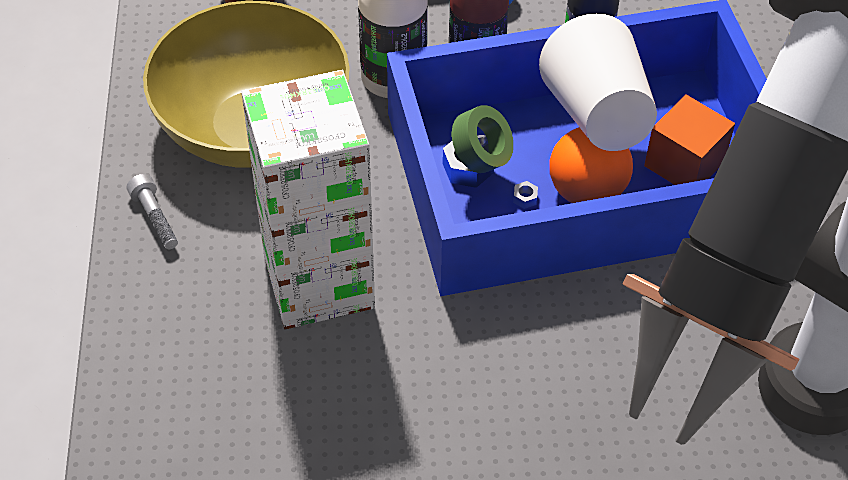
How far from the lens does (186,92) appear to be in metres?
1.243

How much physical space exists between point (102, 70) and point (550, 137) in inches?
57.16

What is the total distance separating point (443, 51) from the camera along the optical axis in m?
1.195

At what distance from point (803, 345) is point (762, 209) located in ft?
1.339

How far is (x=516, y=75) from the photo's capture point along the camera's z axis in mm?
1233

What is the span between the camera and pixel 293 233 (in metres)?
1.023

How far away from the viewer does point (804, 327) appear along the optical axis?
3.349 feet

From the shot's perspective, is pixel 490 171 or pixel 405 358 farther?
pixel 490 171

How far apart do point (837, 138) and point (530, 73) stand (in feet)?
1.988

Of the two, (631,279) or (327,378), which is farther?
(327,378)

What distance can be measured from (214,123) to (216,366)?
0.806 feet

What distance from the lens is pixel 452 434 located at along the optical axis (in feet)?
3.485

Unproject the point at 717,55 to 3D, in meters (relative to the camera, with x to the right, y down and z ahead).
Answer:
(0.256, -0.161, 1.245)

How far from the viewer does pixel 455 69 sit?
1210mm

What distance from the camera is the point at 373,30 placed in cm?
120.3

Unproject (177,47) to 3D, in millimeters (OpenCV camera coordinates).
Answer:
(-213, -167, 1236)

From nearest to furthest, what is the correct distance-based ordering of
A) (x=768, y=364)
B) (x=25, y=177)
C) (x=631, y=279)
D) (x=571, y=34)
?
1. (x=631, y=279)
2. (x=768, y=364)
3. (x=571, y=34)
4. (x=25, y=177)

